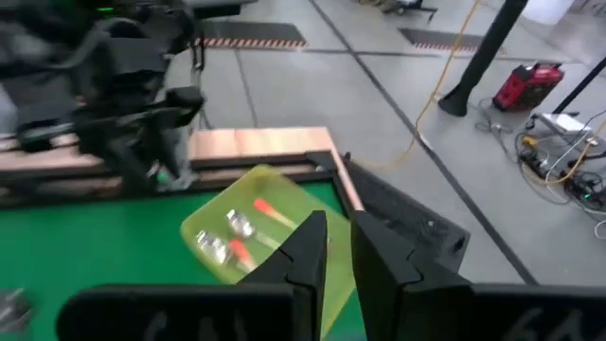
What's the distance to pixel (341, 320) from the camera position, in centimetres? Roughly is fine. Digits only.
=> 46
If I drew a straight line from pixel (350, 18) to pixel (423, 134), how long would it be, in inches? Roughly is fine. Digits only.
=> 81
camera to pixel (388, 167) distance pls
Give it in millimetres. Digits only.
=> 2004
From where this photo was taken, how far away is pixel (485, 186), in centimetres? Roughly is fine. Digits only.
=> 206
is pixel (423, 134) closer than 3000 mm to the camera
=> Yep
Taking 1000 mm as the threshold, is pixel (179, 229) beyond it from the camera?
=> Nope
